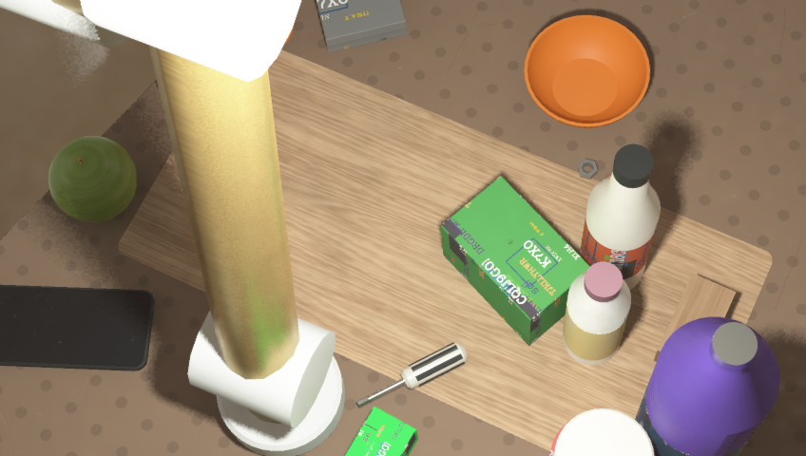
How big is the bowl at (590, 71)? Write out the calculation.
Physical size ~ 11.6 cm
Edges: (525, 71), (649, 71)
Size in the image = 649 - 525 = 124 px
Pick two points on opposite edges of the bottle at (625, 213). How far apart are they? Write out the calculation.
Physical size ~ 5.9 cm
Edges: (588, 203), (657, 223)
Size in the image = sqrt((657 - 588)**2 + (223 - 203)**2) = 72 px
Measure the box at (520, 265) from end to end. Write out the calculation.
Physical size ~ 12.9 cm
Edges: (465, 206), (564, 312)
Size in the image = sqrt((564 - 465)**2 + (312 - 206)**2) = 145 px
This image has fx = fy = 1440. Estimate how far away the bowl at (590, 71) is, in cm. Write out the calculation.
Distance from the camera = focal length * physical size / size in the image = 1440 * 11.6 / 124 = 134.7 cm
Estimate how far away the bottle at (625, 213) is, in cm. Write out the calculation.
Distance from the camera = focal length * physical size / size in the image = 1440 * 5.9 / 72 = 118.0 cm
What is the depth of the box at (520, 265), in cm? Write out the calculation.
Distance from the camera = focal length * physical size / size in the image = 1440 * 12.9 / 145 = 128.1 cm
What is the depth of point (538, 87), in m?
1.369
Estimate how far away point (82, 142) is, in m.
1.319
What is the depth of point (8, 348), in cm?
131.6
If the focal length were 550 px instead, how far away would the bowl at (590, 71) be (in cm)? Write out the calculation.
Distance from the camera = focal length * physical size / size in the image = 550 * 11.6 / 124 = 51.5 cm
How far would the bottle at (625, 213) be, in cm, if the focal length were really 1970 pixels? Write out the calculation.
Distance from the camera = focal length * physical size / size in the image = 1970 * 5.9 / 72 = 161.4 cm
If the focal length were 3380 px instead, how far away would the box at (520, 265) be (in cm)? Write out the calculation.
Distance from the camera = focal length * physical size / size in the image = 3380 * 12.9 / 145 = 300.7 cm
